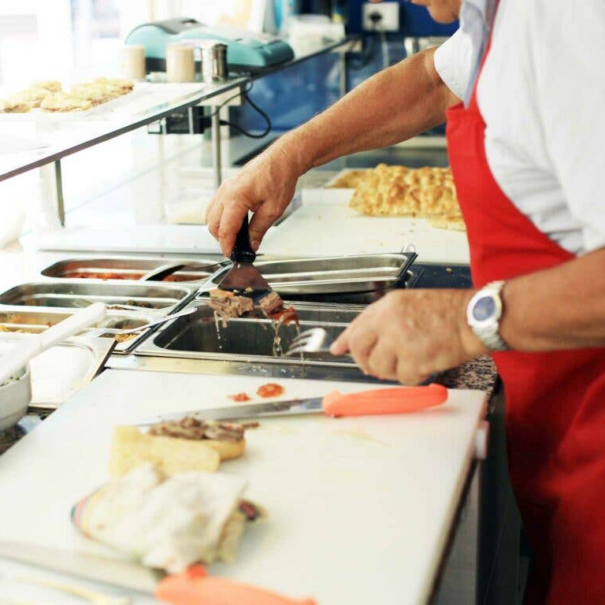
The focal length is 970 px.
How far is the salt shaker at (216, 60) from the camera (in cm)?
239.6
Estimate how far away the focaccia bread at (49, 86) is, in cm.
201.2
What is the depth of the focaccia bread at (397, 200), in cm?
268.6
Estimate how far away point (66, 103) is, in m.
1.86
